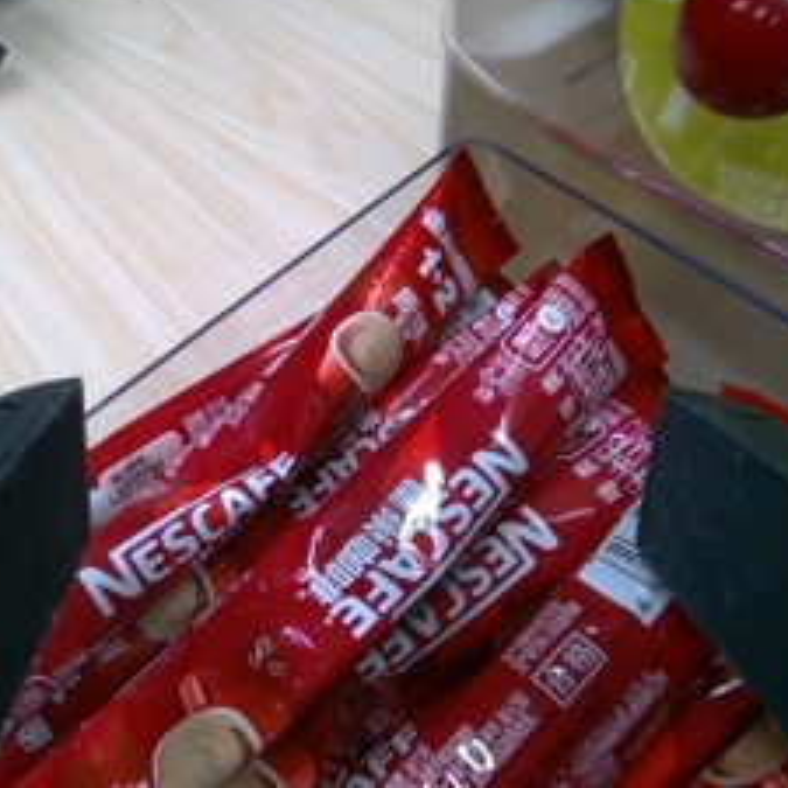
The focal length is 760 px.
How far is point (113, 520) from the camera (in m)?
0.12
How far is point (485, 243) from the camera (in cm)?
16.1
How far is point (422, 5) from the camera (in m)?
0.36
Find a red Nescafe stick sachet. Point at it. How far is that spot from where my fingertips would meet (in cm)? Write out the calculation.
Where the fingertips would meet: pixel (349, 411), depth ≈ 11.2 cm
Red Nescafe stick sachet: pixel (355, 562), depth ≈ 11.4 cm
Ahead = object depth − fingertip depth = 11.4 − 11.2 = 0.2 cm
Right of the fingertips ≈ 0.1 cm
Down from the fingertips ≈ 2.3 cm
Distance = √(ahead² + right² + down²) = √(0.2² + 0.1² + 2.3²) = 2.3 cm
